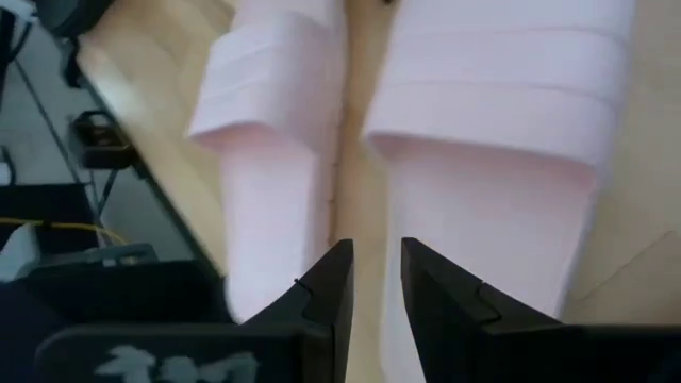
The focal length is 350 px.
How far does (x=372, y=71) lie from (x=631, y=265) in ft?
0.552

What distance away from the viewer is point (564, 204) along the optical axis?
14.1cm

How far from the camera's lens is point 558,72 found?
0.373ft

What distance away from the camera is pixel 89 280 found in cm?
58.7

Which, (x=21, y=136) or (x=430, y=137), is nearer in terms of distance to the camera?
(x=430, y=137)

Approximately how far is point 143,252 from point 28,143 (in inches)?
106.55

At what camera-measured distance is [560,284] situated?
0.476ft

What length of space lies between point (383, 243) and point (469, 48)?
124 millimetres

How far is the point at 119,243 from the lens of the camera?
6.917 feet

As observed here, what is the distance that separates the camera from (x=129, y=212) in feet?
6.657

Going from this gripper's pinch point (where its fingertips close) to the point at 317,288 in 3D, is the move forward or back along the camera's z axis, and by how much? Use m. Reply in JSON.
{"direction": "back", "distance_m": 0.039}

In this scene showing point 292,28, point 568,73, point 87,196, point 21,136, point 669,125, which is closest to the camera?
point 568,73

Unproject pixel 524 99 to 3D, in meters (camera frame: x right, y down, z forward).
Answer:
(0.062, -0.032, 0.115)

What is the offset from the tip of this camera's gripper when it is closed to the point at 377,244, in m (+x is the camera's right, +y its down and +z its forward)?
(0.012, 0.014, 0.109)

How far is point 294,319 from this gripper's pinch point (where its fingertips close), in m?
0.055

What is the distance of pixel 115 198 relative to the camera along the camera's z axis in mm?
2119

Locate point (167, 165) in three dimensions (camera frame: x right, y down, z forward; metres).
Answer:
(-0.181, -0.029, 0.353)

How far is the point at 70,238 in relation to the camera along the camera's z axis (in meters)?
2.025

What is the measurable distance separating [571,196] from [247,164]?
0.192m

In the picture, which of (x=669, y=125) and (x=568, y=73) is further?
(x=669, y=125)

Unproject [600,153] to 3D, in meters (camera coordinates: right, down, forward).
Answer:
(0.083, -0.013, 0.109)

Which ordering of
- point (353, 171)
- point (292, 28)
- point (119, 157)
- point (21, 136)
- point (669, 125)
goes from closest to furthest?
point (669, 125) < point (292, 28) < point (353, 171) < point (119, 157) < point (21, 136)

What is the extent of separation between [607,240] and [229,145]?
8.74 inches

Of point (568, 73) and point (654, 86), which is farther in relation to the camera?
point (654, 86)

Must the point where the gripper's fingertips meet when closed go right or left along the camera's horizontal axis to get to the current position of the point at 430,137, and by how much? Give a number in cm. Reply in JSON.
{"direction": "right", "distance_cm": 2.2}

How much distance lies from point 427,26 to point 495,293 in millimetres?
116

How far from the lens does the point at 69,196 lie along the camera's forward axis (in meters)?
2.207
